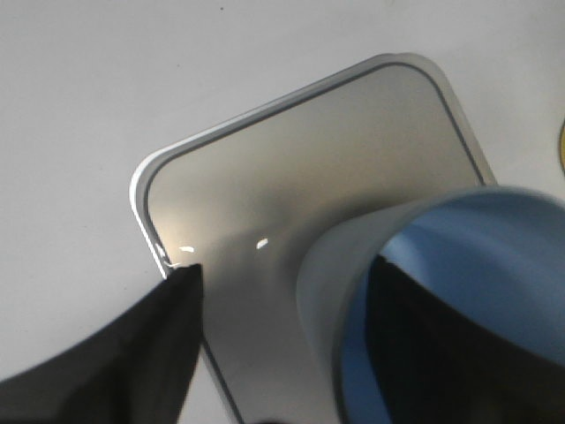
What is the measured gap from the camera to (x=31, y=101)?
198 millimetres

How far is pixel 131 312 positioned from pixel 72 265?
0.398 ft

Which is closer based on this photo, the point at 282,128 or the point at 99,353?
the point at 99,353

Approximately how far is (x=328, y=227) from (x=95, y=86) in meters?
0.13

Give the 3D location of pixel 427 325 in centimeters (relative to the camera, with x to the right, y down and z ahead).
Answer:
(2.9, 2.7, 8.7)

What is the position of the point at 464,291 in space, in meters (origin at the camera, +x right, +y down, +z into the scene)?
(0.060, 0.033, 0.145)

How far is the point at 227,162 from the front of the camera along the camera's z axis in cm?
16.9

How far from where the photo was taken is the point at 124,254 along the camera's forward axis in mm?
197

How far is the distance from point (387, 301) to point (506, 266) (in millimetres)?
40

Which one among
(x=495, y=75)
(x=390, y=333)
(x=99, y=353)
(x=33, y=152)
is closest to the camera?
(x=99, y=353)

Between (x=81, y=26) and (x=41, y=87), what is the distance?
3.4cm

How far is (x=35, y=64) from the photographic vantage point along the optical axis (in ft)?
0.66

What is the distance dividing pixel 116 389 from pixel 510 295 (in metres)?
0.10

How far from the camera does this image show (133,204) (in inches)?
7.82

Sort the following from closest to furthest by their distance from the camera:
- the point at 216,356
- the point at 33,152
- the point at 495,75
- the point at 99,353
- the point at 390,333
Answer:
the point at 99,353 < the point at 390,333 < the point at 216,356 < the point at 33,152 < the point at 495,75

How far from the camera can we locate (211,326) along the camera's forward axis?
0.539ft

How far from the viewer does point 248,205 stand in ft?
0.55

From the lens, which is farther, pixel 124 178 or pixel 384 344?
pixel 124 178

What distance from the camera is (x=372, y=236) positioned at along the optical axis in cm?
13.8

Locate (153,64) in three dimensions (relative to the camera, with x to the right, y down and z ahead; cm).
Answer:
(-6.1, -6.0, 20.6)

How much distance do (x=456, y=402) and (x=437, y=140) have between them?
126mm

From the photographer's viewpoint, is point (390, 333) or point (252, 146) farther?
point (252, 146)

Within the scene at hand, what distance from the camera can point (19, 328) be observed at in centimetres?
18.9
